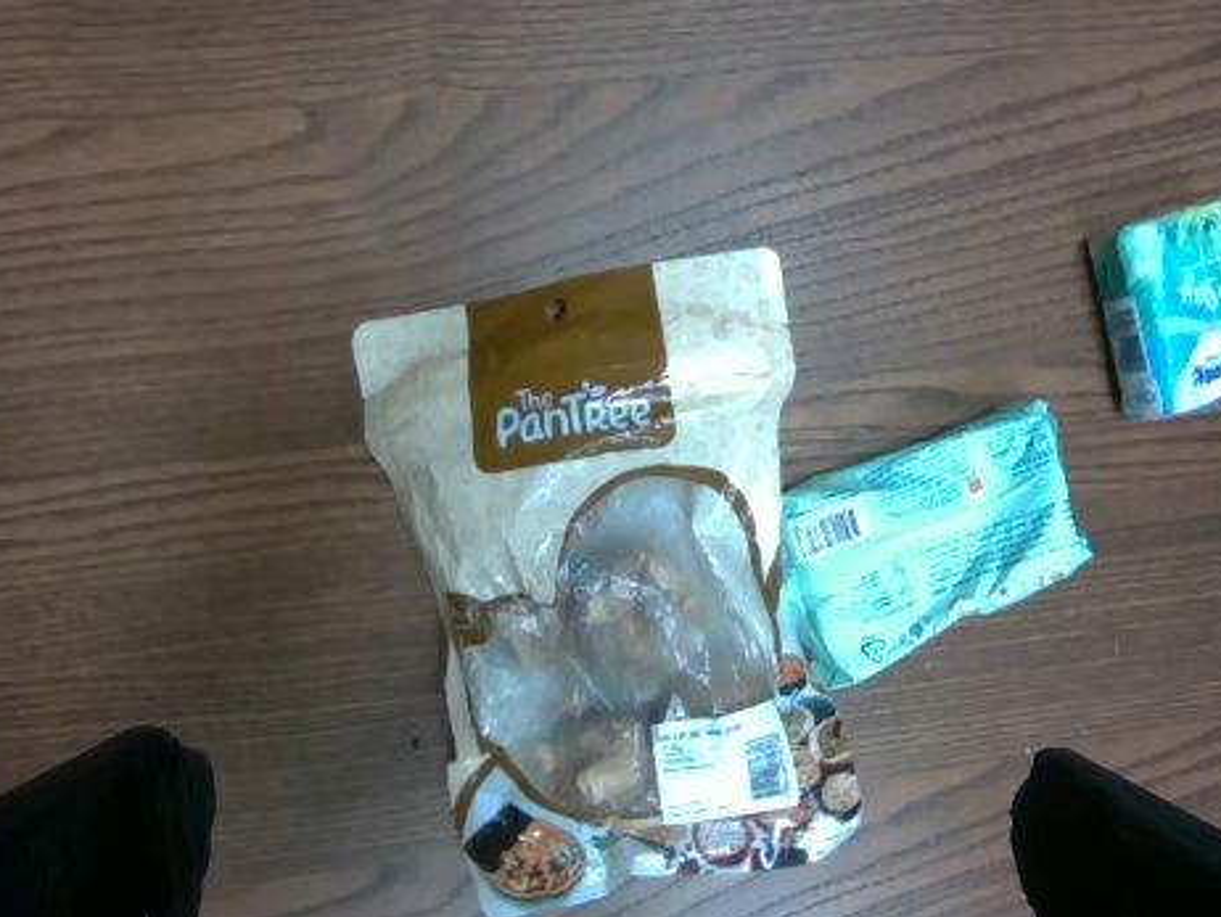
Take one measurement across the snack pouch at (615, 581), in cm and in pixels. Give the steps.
Actual size ~ 21.5 cm
Opposite edges: (560, 280), (669, 873)
Apparent size = sqrt((669 - 560)**2 + (873 - 280)**2) = 603 px
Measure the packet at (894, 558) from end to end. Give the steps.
Actual size ~ 10.7 cm
Opposite edges: (787, 597), (1066, 497)
Apparent size = sqrt((1066 - 787)**2 + (597 - 497)**2) = 296 px
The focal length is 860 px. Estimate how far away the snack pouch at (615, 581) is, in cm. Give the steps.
Depth = focal length * actual size / apparent size = 860 * 21.5 / 603 = 30.7 cm
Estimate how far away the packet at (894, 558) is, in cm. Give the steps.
Depth = focal length * actual size / apparent size = 860 * 10.7 / 296 = 31.1 cm
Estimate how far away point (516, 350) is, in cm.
29.9
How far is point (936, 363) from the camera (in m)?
0.340
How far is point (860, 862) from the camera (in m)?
0.352
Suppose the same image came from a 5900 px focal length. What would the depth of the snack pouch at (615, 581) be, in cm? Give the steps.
Depth = focal length * actual size / apparent size = 5900 * 21.5 / 603 = 210.4 cm
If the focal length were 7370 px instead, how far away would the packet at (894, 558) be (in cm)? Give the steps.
Depth = focal length * actual size / apparent size = 7370 * 10.7 / 296 = 266.4 cm
